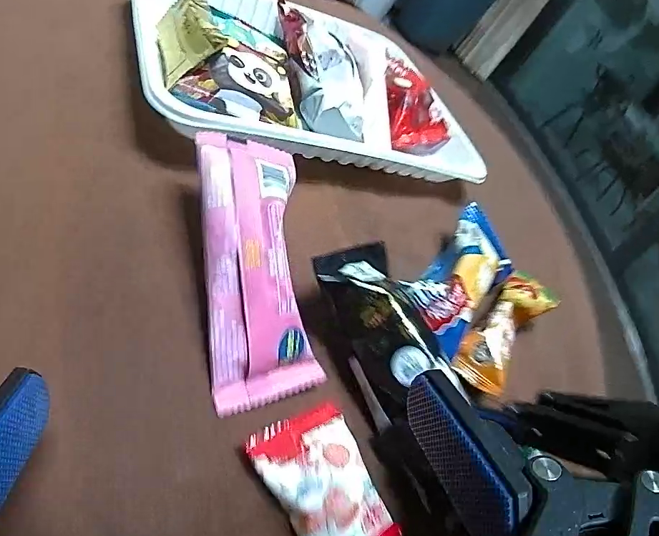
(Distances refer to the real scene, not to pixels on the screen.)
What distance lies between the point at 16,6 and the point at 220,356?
312 mm

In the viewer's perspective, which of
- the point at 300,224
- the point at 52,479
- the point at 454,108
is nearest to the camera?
the point at 52,479

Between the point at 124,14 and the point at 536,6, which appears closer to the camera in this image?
the point at 124,14

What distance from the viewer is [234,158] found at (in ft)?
0.72

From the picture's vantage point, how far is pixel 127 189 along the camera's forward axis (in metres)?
0.21

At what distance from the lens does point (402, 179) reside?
0.36 meters

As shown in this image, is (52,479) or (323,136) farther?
(323,136)

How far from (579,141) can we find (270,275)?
3319 millimetres

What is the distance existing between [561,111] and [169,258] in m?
3.40

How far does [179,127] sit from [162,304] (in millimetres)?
105

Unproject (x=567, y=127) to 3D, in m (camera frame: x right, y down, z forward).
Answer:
(1.804, -0.972, 2.836)

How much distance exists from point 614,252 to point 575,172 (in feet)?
2.19

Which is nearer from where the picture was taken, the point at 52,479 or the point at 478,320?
the point at 52,479

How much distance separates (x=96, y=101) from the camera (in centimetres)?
23.3

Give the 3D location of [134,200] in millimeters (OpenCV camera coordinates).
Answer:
(-99, -35, 212)

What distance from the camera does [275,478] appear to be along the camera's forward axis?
6.88 inches

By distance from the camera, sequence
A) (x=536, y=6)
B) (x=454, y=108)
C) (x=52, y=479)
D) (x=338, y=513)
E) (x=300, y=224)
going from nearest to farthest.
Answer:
(x=52, y=479), (x=338, y=513), (x=300, y=224), (x=454, y=108), (x=536, y=6)

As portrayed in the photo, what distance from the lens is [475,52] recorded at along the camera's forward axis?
2.78 metres

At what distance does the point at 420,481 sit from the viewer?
21.0 centimetres

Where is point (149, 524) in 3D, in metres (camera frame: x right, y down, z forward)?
(-0.063, 0.099, 0.139)

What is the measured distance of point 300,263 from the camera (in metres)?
0.25

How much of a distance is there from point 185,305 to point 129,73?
17.8cm

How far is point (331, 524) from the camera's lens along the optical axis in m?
0.18
